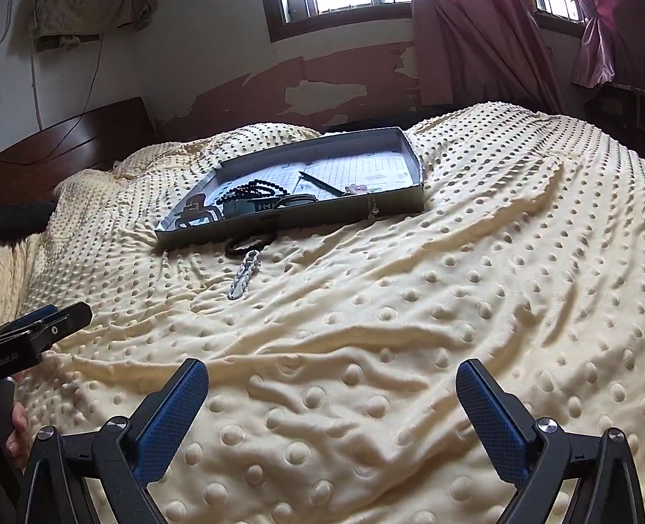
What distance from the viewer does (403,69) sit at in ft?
3.342

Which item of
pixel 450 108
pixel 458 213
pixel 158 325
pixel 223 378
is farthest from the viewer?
pixel 450 108

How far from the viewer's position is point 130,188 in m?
0.576

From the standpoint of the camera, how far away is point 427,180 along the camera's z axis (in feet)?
1.186

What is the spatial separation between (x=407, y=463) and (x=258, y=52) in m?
1.531

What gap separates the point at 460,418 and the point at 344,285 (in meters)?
0.114

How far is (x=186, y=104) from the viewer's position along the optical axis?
1.345 metres

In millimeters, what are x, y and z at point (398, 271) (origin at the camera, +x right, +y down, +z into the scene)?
(52, 6, 196)

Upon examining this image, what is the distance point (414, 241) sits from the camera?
0.230 meters

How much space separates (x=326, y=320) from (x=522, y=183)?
0.278 m

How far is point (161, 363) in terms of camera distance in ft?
0.507

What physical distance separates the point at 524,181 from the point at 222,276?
0.345 metres

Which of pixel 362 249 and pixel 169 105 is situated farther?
pixel 169 105

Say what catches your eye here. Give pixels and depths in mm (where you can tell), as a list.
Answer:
- dark pen (321, 183): 399 mm
- black ring-shaped band (250, 240)
- shallow grey tray (416, 196): 282 mm
- blanket (471, 314): 154 mm

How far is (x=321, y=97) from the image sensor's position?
1191mm

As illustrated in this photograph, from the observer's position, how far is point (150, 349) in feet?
0.585

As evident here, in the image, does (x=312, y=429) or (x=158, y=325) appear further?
(x=158, y=325)

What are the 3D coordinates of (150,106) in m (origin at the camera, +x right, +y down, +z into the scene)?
(-1.044, -0.959, 1.381)
